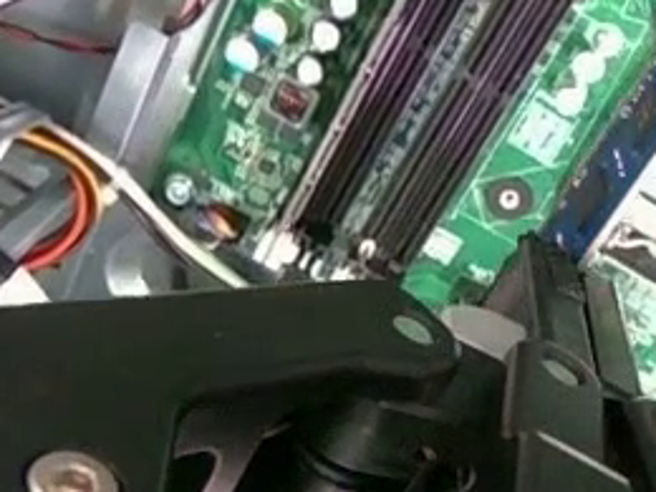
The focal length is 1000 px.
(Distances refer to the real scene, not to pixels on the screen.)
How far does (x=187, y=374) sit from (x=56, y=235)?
16.6cm

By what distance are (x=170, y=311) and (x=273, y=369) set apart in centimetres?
1.2

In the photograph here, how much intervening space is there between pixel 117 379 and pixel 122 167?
19.2 centimetres

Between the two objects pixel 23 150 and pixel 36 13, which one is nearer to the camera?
pixel 23 150

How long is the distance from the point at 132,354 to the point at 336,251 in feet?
0.553

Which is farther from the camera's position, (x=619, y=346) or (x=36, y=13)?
(x=36, y=13)

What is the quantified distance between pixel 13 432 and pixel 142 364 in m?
0.016

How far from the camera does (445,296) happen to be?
26.9cm

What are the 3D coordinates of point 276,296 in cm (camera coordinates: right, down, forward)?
(-0.6, 0.6, 11.3)

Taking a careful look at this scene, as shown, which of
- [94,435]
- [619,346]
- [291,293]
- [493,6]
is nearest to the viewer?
[94,435]

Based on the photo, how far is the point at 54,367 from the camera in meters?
0.089

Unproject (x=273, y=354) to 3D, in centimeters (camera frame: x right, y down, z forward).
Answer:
(-0.5, 1.1, 10.3)

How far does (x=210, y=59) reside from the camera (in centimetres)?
25.9

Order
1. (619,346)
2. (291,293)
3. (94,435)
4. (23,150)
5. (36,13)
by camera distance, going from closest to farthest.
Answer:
(94,435)
(291,293)
(619,346)
(23,150)
(36,13)

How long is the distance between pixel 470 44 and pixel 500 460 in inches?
6.01

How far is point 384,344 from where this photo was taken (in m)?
0.113

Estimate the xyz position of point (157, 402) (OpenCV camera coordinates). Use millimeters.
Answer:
(-15, 14, 90)

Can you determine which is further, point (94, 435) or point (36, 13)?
point (36, 13)

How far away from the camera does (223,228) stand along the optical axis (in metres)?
0.270

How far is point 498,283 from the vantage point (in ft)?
0.540

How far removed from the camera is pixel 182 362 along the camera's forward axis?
0.317ft

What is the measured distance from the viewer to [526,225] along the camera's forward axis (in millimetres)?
256

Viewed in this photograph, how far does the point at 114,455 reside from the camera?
8.2cm
